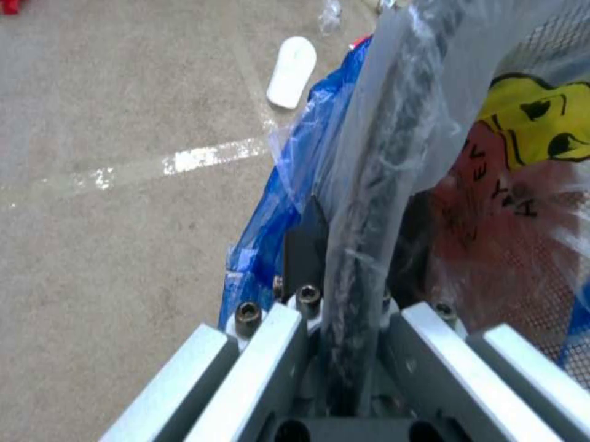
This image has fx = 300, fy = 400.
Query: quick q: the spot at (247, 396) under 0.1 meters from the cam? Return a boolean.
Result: true
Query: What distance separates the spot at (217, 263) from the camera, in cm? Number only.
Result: 56.4
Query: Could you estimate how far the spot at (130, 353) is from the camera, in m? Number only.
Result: 0.465
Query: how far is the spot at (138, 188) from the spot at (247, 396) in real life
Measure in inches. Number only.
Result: 24.3
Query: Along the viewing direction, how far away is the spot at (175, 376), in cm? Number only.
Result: 7.2
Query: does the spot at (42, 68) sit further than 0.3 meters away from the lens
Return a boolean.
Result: true
